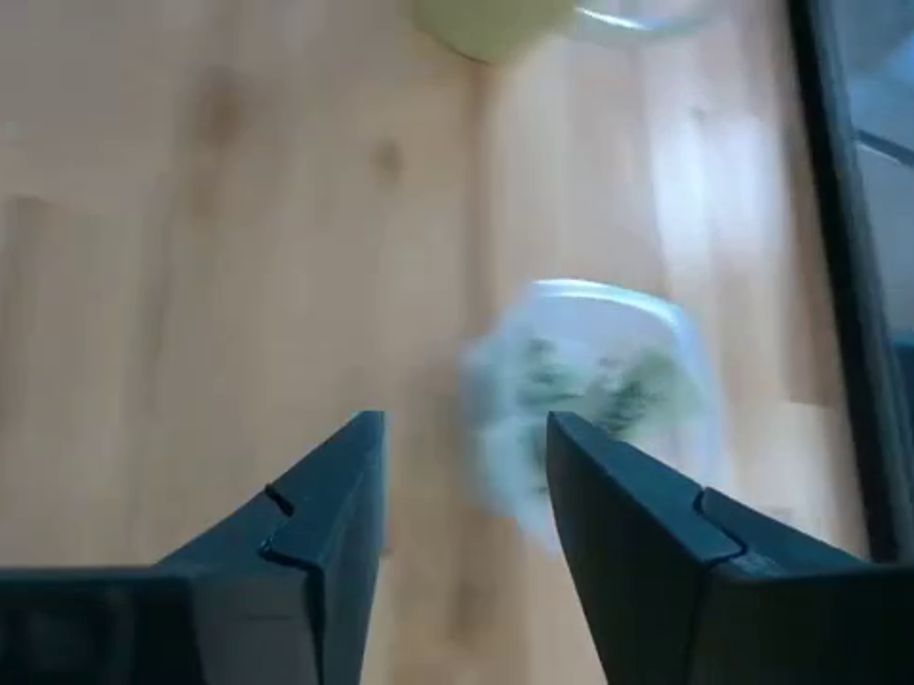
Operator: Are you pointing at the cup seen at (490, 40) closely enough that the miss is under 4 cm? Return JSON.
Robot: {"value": false}
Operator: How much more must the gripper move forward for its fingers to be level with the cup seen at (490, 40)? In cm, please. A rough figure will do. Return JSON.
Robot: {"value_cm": 20}
